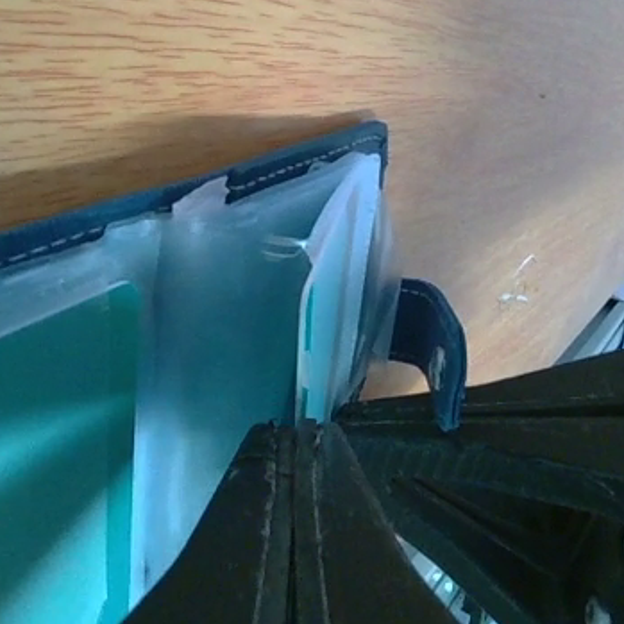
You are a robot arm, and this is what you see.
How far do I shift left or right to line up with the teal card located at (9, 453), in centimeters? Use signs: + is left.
+3.3

